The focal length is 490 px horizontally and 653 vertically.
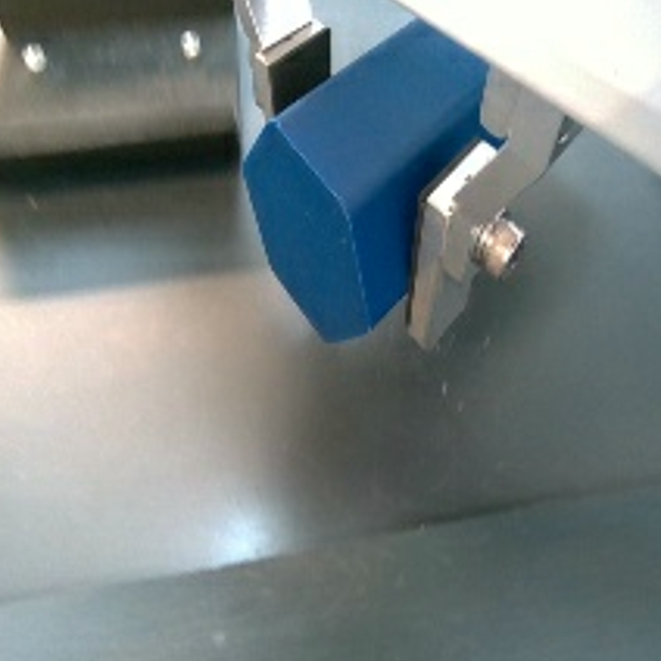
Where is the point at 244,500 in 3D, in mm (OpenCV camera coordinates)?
(-29, 43, 165)

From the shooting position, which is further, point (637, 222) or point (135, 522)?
point (637, 222)

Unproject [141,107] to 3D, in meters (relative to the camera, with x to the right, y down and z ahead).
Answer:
(-0.090, -0.080, 0.234)

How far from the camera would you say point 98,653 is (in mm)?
123

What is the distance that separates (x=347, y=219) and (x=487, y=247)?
0.030 metres

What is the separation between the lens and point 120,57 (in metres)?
0.249

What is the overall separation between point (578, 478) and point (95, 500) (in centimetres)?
16.7

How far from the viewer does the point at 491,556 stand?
13.6cm

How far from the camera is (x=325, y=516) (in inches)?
6.42

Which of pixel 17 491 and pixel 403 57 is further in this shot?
pixel 17 491

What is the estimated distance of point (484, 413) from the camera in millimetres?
178

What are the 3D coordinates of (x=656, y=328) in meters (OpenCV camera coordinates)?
(0.133, 0.000, 0.194)

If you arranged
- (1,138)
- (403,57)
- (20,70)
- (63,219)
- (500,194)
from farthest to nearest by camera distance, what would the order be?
1. (20,70)
2. (63,219)
3. (1,138)
4. (403,57)
5. (500,194)

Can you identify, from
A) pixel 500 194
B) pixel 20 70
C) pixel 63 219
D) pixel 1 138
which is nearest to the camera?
pixel 500 194

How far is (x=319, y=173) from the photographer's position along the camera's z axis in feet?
0.350

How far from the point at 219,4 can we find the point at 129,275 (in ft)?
0.421

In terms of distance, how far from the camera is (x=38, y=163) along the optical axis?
200 millimetres

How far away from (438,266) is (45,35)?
0.247 m

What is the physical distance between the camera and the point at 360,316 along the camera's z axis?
0.407 feet

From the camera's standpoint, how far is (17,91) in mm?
237

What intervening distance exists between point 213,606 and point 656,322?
186 mm

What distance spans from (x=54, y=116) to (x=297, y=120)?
0.173 metres

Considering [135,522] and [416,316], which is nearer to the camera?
[416,316]
